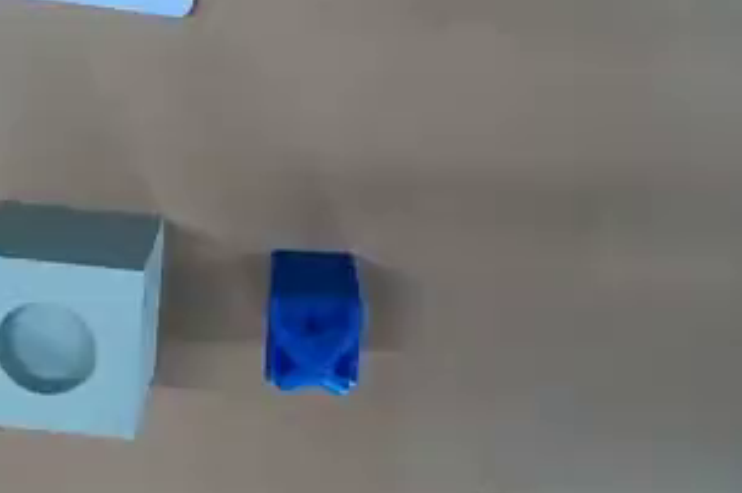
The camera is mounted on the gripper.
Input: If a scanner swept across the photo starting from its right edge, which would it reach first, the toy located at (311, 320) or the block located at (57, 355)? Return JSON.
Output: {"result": "the toy"}
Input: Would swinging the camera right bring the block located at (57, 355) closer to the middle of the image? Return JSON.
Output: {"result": "no"}
